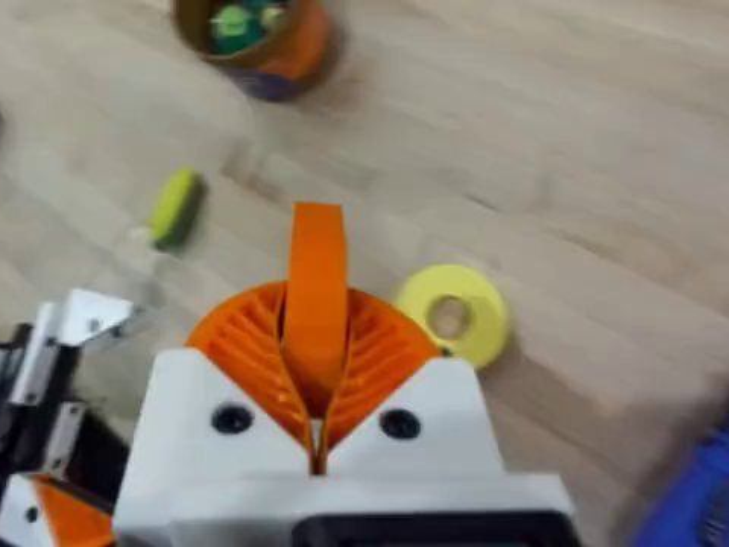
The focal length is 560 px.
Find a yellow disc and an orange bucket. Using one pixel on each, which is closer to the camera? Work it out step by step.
Yellow disc: at (441, 283), depth: about 46.5 cm
Orange bucket: at (272, 69), depth: about 52.0 cm
Depths: 46.5 < 52.0
Answer: yellow disc
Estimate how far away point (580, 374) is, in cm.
42.5
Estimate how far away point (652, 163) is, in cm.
43.9
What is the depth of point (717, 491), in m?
0.345
